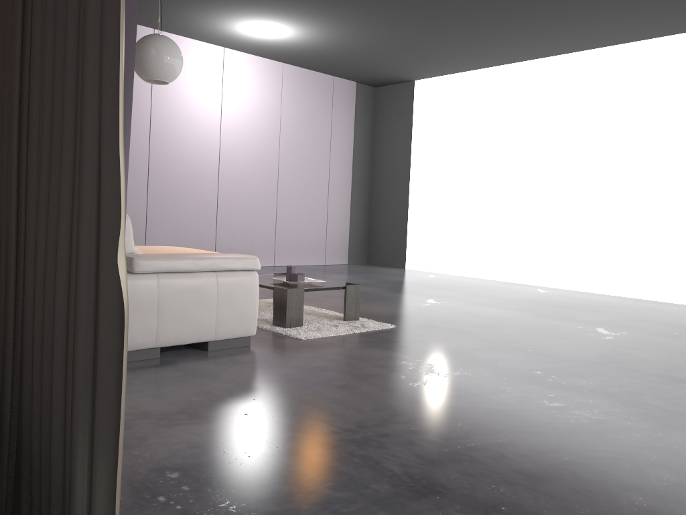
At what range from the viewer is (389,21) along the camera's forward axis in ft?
21.8

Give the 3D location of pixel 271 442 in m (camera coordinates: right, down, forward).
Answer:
(-0.25, 0.74, 2.05)

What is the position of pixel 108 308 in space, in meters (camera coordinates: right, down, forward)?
(-0.38, 0.13, 0.96)

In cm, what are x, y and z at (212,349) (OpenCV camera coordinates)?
(-73, 68, 333)

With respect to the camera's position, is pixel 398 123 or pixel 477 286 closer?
pixel 477 286

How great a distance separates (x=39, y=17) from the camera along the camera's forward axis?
1.30 meters

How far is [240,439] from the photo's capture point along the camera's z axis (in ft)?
6.75

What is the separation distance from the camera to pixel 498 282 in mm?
7986

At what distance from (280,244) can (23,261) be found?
24.3 feet

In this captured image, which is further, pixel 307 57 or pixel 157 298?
pixel 307 57

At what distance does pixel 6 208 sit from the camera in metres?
1.48

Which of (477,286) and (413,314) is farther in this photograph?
(477,286)

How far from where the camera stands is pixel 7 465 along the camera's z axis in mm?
1428

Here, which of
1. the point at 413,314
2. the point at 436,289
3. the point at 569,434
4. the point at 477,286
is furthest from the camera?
the point at 477,286

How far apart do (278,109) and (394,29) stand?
95.4 inches

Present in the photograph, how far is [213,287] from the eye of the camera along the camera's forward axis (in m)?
3.28

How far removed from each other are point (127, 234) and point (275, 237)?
557 cm

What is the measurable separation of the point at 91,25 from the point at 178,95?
22.7ft

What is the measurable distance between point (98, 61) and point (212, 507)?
45.9 inches

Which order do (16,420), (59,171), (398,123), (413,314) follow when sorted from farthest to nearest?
1. (398,123)
2. (413,314)
3. (16,420)
4. (59,171)

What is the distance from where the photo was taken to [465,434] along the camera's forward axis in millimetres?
2207

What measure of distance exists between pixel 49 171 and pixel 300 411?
1512 millimetres

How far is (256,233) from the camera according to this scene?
8.55m
